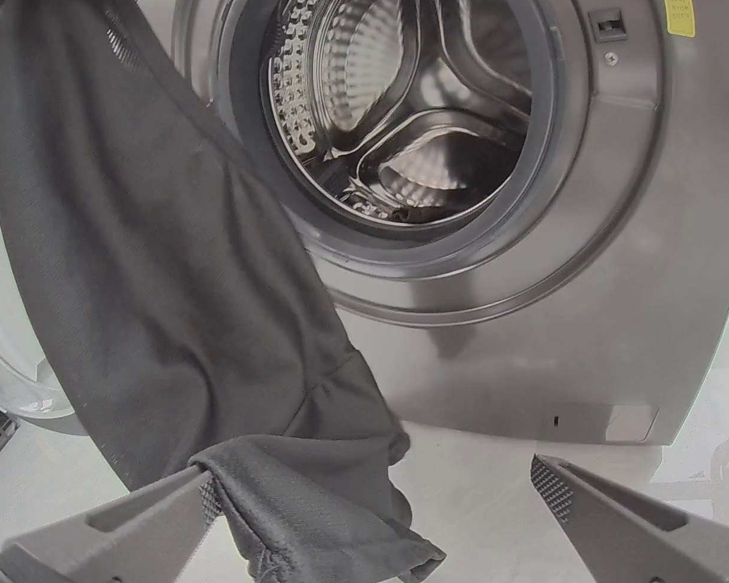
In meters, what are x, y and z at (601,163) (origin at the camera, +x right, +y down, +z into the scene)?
(0.163, -0.091, 0.171)

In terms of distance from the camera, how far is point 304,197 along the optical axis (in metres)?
0.362

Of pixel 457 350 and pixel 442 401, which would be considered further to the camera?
pixel 442 401

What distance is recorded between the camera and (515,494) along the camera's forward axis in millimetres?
330

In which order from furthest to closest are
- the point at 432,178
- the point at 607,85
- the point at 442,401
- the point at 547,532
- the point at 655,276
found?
the point at 432,178, the point at 442,401, the point at 547,532, the point at 655,276, the point at 607,85

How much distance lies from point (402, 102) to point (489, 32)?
175mm

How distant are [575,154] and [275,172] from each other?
302mm

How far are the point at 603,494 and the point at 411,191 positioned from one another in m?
0.555

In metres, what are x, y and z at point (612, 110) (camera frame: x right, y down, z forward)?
(0.159, -0.119, 0.148)

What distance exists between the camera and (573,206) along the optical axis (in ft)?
0.657

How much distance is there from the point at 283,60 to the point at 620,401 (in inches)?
21.91

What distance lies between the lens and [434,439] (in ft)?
1.502

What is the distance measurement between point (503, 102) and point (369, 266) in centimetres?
33.3

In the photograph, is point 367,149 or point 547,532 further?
point 367,149

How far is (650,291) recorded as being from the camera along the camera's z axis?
194 mm

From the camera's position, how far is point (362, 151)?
566 millimetres

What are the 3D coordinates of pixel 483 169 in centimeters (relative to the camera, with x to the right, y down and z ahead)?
(19.9, -20.8, 48.2)

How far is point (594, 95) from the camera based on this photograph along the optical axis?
149 millimetres

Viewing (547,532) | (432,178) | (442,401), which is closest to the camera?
(547,532)

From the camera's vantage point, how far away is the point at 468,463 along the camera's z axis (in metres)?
0.399

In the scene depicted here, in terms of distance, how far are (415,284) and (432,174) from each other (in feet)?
0.976

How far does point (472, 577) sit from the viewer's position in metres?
0.264
